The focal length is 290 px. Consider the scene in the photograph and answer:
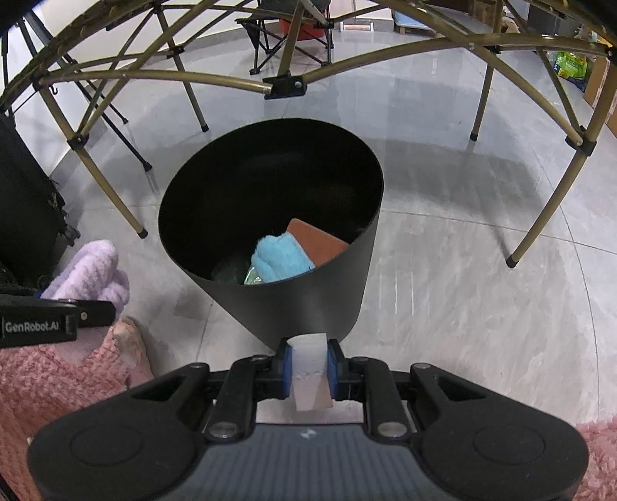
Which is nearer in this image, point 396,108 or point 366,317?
point 366,317

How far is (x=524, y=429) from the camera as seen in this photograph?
45mm

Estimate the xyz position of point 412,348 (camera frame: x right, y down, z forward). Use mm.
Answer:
(162, 111, 427)

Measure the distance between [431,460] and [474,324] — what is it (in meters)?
0.465

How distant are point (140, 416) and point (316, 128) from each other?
1.030 feet

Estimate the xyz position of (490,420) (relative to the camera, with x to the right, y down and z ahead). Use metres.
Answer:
(0.042, 0.033, 0.052)

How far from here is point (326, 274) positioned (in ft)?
0.690

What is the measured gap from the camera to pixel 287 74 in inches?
10.91

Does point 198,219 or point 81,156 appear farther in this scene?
point 81,156

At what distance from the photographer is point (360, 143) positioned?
0.847ft

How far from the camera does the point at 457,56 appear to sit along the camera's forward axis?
1012 mm

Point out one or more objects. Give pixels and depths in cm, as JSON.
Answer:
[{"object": "grey tiled floor", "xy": [462, 289], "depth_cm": 46.0}, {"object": "small white paper scrap", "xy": [310, 370], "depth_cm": 11.9}, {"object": "blue cloth", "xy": [281, 258], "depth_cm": 34.9}]

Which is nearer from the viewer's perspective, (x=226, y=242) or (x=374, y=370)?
(x=374, y=370)

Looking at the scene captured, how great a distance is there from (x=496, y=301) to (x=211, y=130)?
0.895 metres

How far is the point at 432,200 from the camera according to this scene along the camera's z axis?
55.7cm

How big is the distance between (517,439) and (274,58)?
1.511 meters

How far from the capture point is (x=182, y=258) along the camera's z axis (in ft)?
0.868

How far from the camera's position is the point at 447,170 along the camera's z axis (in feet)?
1.954
